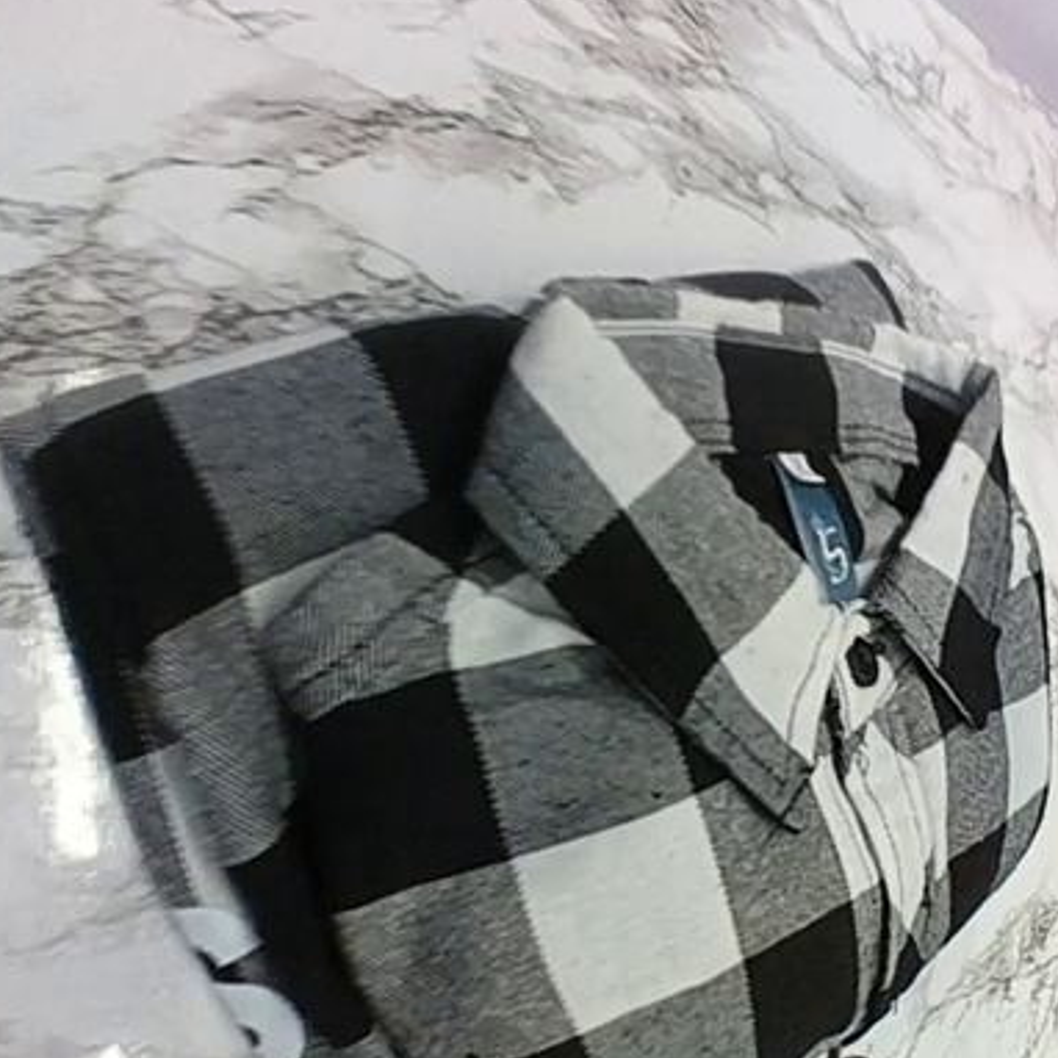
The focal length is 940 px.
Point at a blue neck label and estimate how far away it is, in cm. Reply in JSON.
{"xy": [823, 533], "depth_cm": 20.7}
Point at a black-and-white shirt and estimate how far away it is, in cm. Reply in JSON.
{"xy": [594, 774], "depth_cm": 17.1}
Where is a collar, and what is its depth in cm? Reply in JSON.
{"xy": [638, 380], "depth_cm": 17.0}
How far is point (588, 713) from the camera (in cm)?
17.2
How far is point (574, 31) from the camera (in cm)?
24.2
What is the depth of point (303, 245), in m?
0.182
